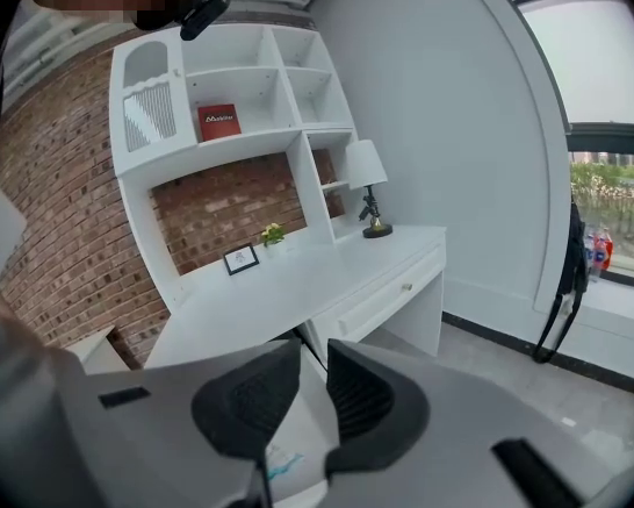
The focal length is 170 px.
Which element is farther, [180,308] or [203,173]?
[203,173]

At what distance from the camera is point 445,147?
0.678 metres

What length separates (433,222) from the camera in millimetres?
899

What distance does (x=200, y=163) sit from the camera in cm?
61.5

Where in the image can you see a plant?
[272, 233]

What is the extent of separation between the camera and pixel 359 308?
0.420 meters

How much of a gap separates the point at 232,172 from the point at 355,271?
0.795 m

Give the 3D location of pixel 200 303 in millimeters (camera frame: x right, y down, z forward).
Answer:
(-412, 177, 538)

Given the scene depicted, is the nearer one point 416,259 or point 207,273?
point 416,259

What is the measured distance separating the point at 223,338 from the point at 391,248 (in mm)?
555

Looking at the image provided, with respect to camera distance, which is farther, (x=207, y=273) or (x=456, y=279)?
(x=456, y=279)

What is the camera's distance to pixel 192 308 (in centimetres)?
51.5

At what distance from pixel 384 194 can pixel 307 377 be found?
1118 mm

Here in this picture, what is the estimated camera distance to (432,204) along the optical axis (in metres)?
0.862

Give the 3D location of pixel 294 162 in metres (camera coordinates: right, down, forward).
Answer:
(-0.111, -0.456, 0.807)

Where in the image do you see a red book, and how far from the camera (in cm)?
[218,119], 61.2 cm

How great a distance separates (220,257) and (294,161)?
62.2cm

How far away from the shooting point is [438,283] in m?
0.697

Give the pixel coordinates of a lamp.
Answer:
(366,188)

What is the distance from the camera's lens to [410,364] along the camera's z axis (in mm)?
67
